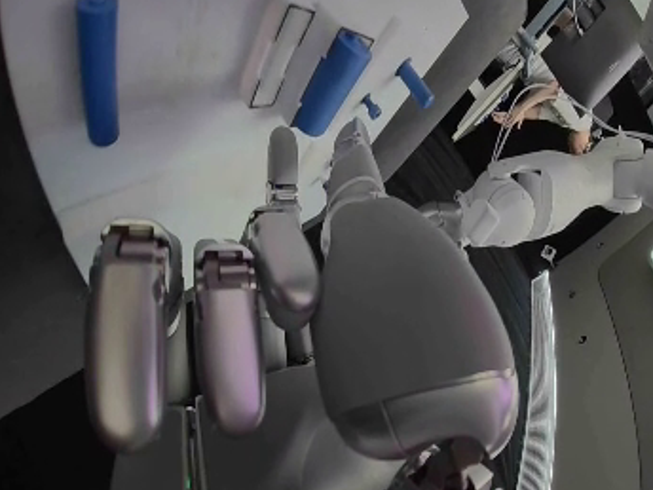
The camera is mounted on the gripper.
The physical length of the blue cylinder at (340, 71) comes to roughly 2.4in.
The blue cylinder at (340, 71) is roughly 0.9in across.
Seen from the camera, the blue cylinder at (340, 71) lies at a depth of 5.7in.
